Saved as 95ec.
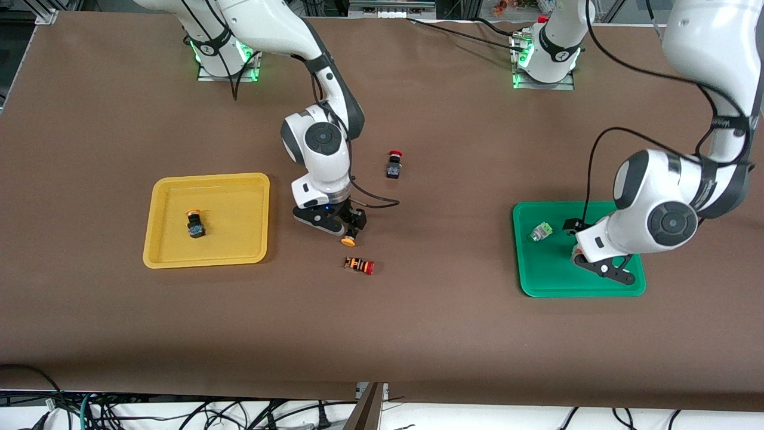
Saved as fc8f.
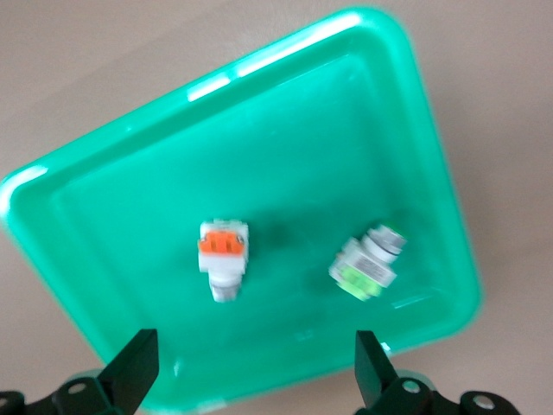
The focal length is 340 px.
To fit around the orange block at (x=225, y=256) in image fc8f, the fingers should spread 0.038 m.
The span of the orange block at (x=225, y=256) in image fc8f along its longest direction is 0.067 m.
